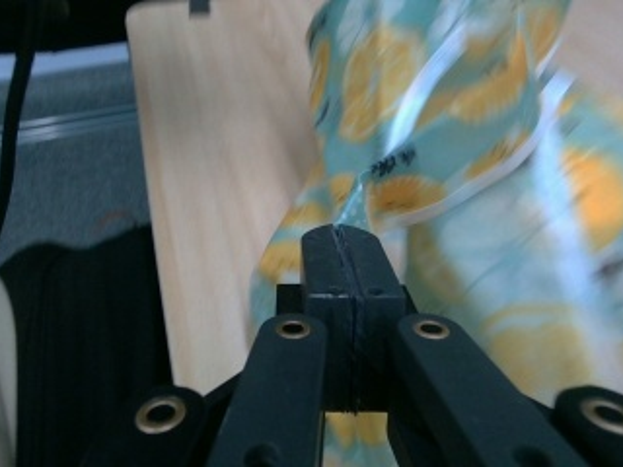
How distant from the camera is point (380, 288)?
0.083 metres

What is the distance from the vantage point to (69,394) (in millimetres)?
269

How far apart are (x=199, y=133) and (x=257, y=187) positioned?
0.073 metres

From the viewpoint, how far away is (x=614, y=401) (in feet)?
0.187

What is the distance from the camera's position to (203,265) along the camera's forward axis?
0.806 ft

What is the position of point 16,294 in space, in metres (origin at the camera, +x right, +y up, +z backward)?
(-0.217, -0.045, -0.303)

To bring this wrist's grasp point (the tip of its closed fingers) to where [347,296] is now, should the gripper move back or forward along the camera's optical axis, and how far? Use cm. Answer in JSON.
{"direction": "back", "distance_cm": 3.2}

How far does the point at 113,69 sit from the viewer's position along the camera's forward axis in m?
1.342

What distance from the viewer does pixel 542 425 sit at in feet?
0.166

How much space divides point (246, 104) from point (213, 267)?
159 millimetres

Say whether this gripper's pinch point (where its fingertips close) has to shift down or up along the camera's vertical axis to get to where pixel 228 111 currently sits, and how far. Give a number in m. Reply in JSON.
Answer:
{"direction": "up", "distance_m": 0.103}

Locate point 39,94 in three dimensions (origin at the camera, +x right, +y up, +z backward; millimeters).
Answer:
(-819, 420, -1242)

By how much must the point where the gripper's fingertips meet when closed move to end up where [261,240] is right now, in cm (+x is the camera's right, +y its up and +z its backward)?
(-3.6, 0.2, -14.7)

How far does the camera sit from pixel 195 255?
25.0 cm

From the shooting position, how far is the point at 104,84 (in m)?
1.288

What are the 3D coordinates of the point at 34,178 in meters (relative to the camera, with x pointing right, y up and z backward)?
(-0.708, 0.142, -1.052)

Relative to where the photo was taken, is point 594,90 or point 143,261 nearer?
point 143,261

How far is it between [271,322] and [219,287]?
0.171 metres

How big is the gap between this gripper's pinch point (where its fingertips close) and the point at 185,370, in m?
0.132

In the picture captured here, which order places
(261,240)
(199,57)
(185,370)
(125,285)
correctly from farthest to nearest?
(199,57), (125,285), (261,240), (185,370)

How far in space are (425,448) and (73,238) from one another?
1060mm

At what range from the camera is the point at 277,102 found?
347mm

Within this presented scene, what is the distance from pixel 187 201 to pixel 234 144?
6.2cm

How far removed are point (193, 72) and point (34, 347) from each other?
250 millimetres

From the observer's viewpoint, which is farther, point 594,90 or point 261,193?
point 594,90

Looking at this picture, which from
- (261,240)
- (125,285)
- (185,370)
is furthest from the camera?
(125,285)
